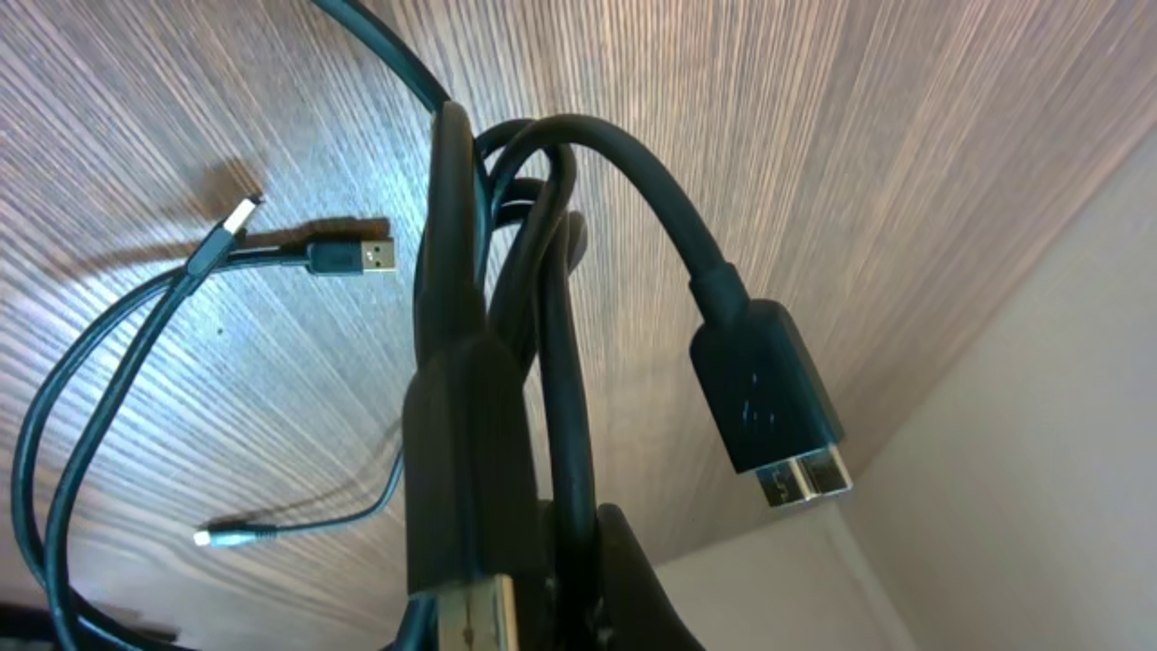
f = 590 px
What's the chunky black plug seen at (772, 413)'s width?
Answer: Around 1.6 cm, I'd say.
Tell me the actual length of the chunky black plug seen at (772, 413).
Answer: 2.7 cm.
